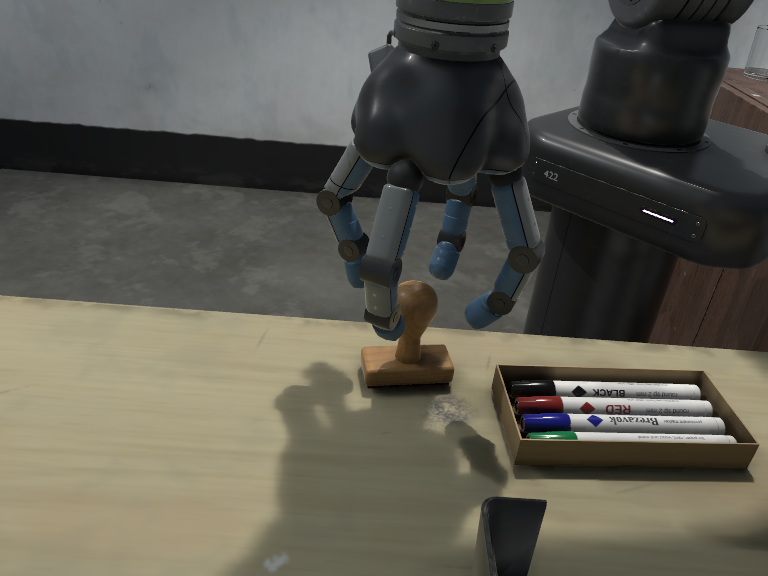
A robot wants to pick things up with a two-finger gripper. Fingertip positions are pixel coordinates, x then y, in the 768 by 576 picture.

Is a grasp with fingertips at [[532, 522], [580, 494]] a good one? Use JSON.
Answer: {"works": false, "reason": "misses"}

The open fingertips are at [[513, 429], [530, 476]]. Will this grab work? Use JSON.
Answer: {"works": false, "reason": "finger_hits_object"}

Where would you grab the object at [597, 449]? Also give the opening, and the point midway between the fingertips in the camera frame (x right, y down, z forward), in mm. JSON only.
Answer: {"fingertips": [[481, 386], [532, 396]], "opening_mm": 35, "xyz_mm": [85, 71, 444]}

